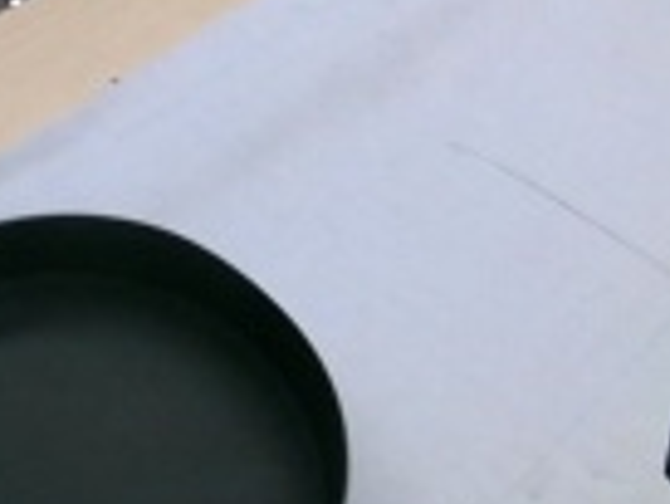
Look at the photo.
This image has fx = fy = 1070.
am i right that the surface at 227,61 is further from camera than the surface at 198,344
(Y/N)
Y.
How far is the surface at 105,286 from where the picture was taken? Round it.
0.34 metres.
how far between the surface at 134,134 and the surface at 227,61
Round it.
0.06 metres.
Estimate the camera's range to the surface at 574,227. Round it.
0.40 metres.
